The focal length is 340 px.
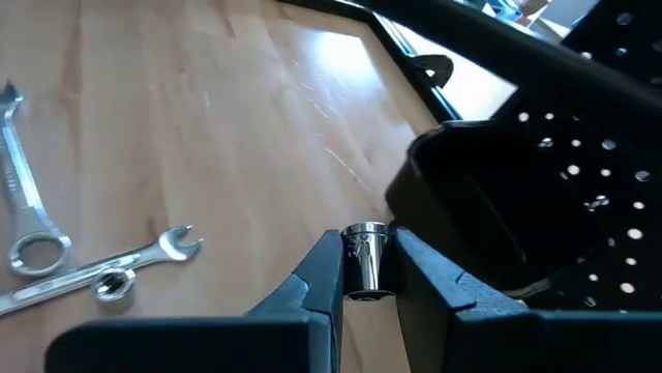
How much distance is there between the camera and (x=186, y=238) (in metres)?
0.202

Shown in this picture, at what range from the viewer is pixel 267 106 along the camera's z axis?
12.13 inches

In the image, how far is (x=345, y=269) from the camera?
0.095 m

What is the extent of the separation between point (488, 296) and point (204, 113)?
10.29 inches

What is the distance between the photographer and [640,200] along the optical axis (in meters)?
0.205

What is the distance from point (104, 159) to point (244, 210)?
93mm

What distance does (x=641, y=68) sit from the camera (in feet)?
0.642

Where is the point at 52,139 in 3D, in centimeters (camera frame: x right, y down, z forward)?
(-17.7, -3.0, 20.6)

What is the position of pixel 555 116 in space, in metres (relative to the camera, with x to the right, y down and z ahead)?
(0.156, -0.051, 0.237)

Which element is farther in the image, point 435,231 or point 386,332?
point 386,332

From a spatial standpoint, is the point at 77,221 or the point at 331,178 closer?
the point at 77,221

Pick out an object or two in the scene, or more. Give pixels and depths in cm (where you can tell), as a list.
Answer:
- small silver socket [364, 258]: 9.5 cm
- black holder box [486, 211]

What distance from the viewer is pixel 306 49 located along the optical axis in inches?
15.81

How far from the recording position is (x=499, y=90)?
1.934 ft

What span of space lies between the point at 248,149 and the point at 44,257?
142mm

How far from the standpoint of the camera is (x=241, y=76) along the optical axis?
32.1 cm

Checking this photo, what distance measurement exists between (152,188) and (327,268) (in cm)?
18.1
